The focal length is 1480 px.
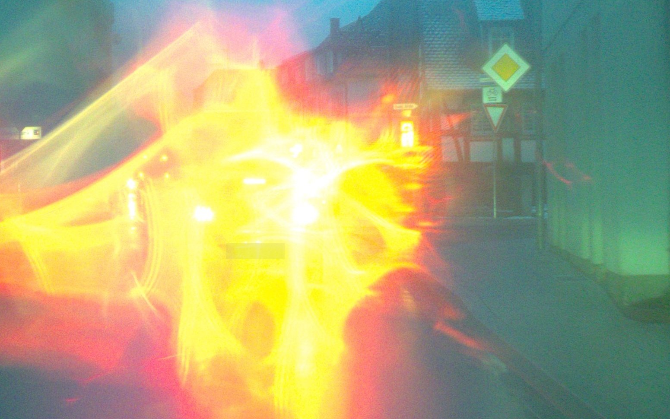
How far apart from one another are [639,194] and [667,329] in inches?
52.2

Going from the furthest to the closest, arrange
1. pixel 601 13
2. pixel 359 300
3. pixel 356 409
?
pixel 359 300, pixel 601 13, pixel 356 409

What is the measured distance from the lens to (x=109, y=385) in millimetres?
10071

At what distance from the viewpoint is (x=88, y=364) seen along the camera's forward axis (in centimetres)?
1093

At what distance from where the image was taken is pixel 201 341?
17647 millimetres

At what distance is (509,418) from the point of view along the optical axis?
2418cm

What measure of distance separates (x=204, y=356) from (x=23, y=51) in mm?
38251

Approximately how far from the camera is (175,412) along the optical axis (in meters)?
8.91

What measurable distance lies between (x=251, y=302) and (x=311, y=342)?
854 millimetres

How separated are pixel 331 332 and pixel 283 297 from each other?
71 centimetres

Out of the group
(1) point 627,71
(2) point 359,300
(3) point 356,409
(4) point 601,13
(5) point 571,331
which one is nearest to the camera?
(3) point 356,409

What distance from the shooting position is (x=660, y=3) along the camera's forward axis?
13.9 metres

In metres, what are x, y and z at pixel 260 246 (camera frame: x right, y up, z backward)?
(-0.89, -0.43, -17.60)

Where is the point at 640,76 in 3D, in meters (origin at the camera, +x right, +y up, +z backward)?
(2.87, 1.25, -13.90)

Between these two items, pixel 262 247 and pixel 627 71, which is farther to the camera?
pixel 262 247

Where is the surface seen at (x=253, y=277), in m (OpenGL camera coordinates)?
(-0.97, -0.81, -17.62)

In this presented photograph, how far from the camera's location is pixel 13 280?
5450cm

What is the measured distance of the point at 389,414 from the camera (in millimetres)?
8957

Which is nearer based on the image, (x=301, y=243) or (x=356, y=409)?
(x=356, y=409)

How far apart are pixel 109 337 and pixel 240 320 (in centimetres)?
472

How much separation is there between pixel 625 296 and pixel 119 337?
5119 mm

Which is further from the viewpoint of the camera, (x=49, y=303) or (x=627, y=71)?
(x=49, y=303)

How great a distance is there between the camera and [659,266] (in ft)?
45.7
